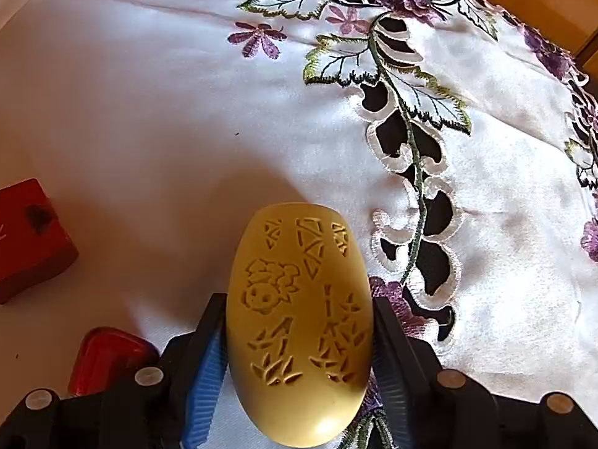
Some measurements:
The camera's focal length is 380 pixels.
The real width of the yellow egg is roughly 4.1 cm.
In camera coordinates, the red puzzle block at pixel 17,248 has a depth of 9.7 cm.
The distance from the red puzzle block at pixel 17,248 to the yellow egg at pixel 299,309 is 9.1 cm.
